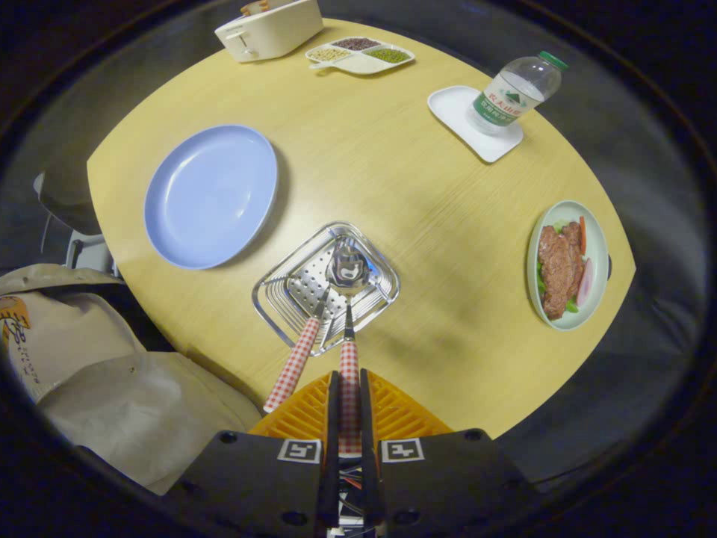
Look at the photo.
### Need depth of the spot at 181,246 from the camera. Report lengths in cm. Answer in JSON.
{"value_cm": 27.1}

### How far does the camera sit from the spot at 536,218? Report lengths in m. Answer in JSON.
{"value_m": 0.269}

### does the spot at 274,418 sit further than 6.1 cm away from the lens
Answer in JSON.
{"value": true}

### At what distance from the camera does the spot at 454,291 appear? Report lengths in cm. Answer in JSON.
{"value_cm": 27.6}

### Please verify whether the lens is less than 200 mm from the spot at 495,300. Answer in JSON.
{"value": false}

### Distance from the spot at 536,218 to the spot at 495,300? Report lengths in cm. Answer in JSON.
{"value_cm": 14.8}

